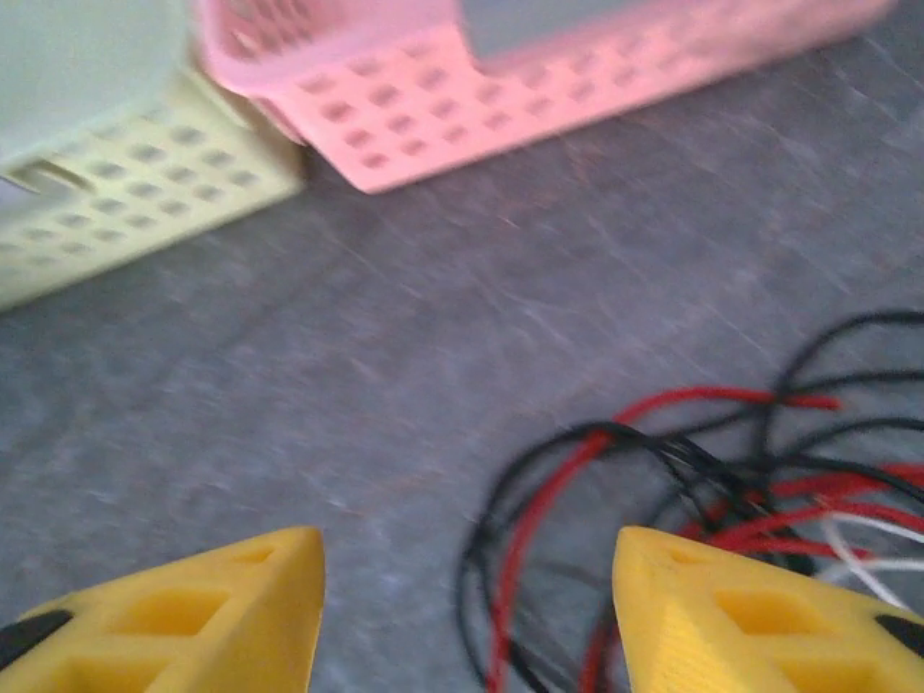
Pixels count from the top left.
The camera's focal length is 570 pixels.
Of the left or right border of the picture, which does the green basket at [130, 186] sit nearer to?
left
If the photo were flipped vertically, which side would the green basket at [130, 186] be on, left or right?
left
